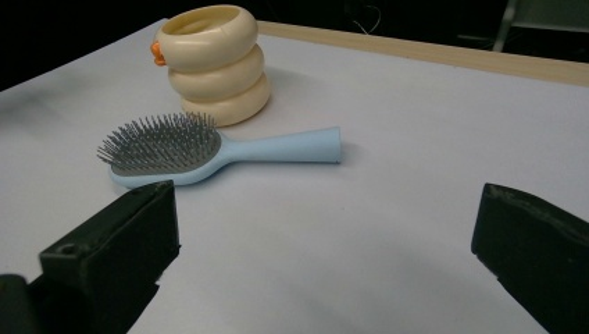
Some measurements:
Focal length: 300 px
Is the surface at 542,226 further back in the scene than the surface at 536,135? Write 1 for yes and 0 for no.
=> 0
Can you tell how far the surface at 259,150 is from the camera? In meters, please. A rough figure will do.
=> It's roughly 0.27 m from the lens.
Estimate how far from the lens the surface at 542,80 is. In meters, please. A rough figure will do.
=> Somewhere near 0.31 m.
